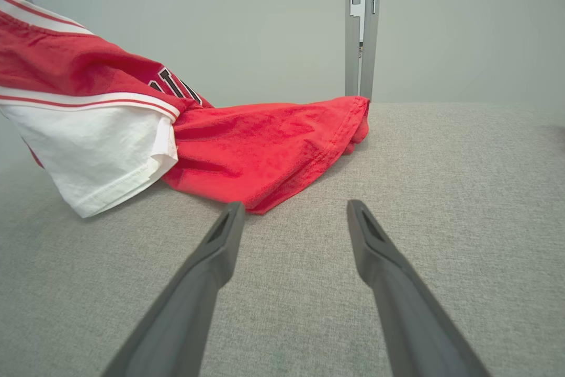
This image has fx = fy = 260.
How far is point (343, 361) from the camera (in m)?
0.153
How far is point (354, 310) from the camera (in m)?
0.170
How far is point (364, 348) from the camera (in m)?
0.155
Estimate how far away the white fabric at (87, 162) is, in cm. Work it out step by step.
Physical size ≈ 10.9 cm
Opposite edges: (87, 216), (88, 109)
Size in the image = sqrt((88 - 87)^2 + (216 - 109)^2) = 107 px
Distance from the camera = focal length * physical size / size in the image = 260 * 10.9 / 107 = 26.5 cm
